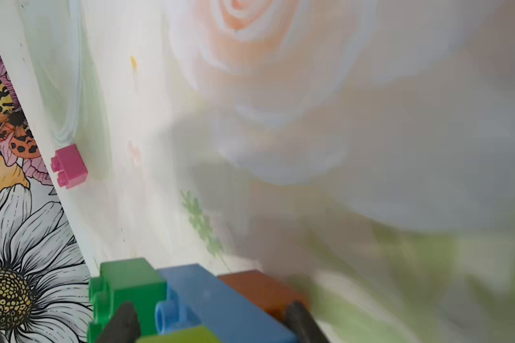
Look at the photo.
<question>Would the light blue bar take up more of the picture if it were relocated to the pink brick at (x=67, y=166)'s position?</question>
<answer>no</answer>
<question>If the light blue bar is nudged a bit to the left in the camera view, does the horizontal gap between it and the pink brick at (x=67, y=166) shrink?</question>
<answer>yes</answer>
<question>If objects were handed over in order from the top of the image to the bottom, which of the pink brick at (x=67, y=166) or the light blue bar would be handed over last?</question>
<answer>the light blue bar</answer>
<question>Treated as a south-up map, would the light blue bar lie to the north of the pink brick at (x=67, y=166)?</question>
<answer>yes</answer>
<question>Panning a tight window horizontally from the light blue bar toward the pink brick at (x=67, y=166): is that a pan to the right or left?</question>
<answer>left</answer>
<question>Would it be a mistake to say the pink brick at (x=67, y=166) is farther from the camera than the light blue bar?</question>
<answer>no</answer>
